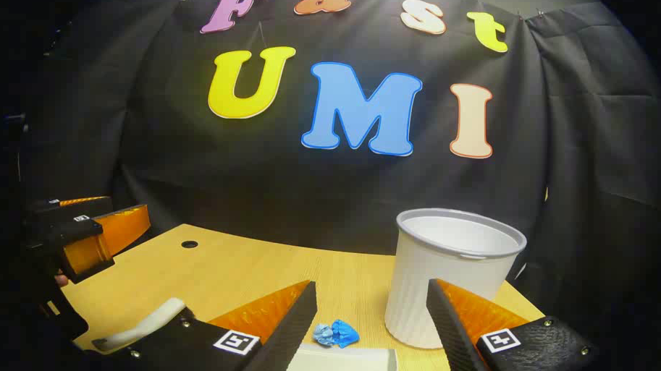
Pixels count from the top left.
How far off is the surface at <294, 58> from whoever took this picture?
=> 67 centimetres
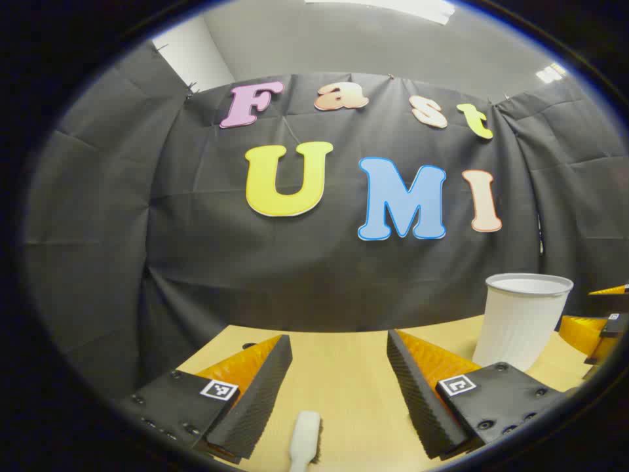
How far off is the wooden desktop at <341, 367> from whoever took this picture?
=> 39 centimetres
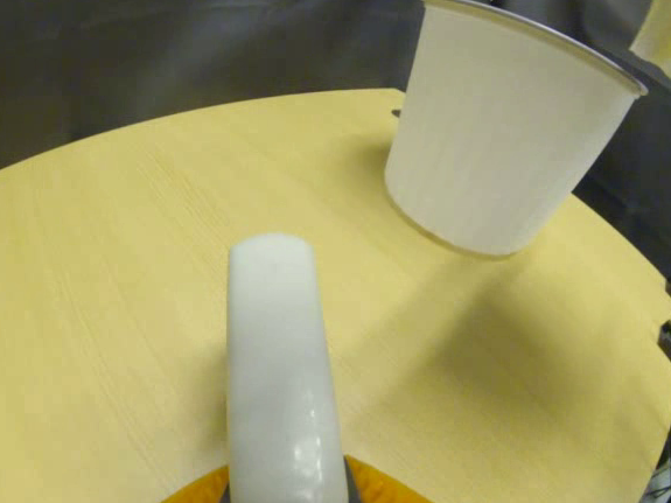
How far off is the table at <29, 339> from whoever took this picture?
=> 19 centimetres
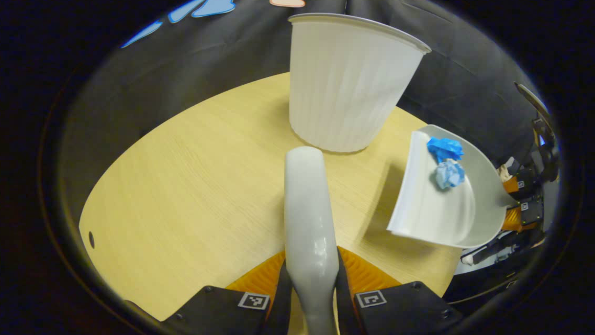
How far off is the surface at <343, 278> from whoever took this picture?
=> 8 centimetres
